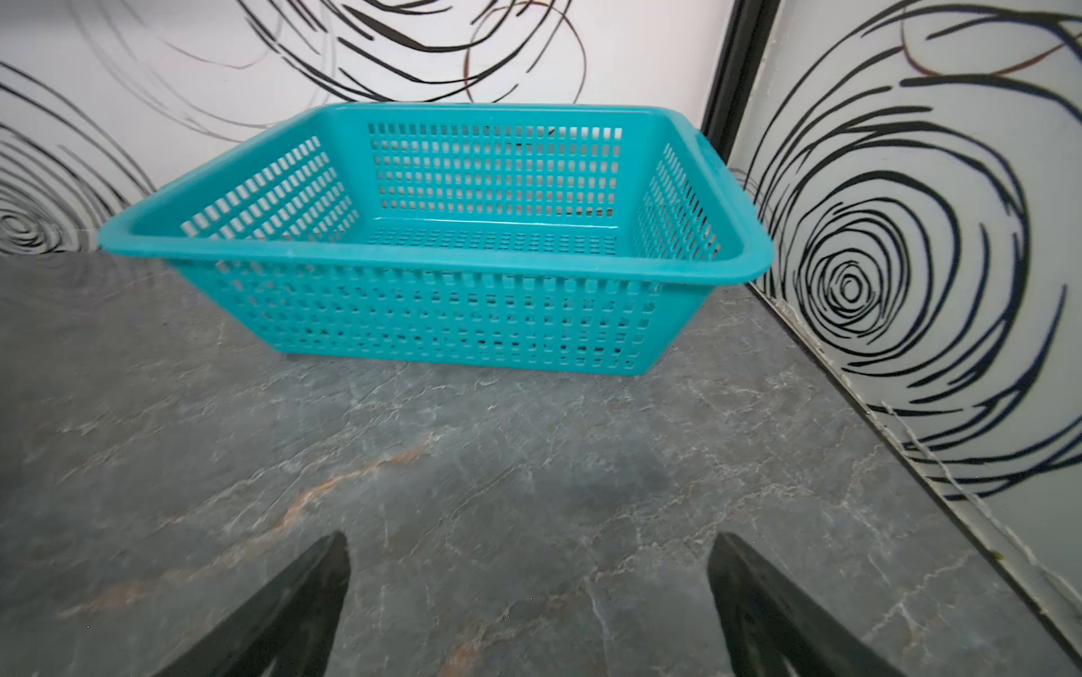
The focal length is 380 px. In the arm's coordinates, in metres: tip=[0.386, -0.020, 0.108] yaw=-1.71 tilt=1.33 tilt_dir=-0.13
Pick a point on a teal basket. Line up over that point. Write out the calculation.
Teal basket: at (433, 268)
Going straight down, the gripper lands at: (541, 657)
Error right in the image: about -0.048 m
Error up in the image: about 0.117 m
Image right, in the arm's axes = (cos(yaw), sin(yaw)) = (cos(-1.71), sin(-1.71)) = (-0.139, -0.990)
Image up, in the arm's axes = (-sin(yaw), cos(yaw)) = (0.990, -0.139)
Move = error right * image right + error up * image up = -0.048 * (-0.139, -0.990) + 0.117 * (0.990, -0.139) = (0.123, 0.031) m
New position = tip + move = (0.386, -0.020) + (0.123, 0.031) = (0.509, 0.011) m
Length of the move = sqrt(0.123^2 + 0.031^2) = 0.127 m
Lined up already (within 0.02 m)? 0.127 >= 0.02, so no
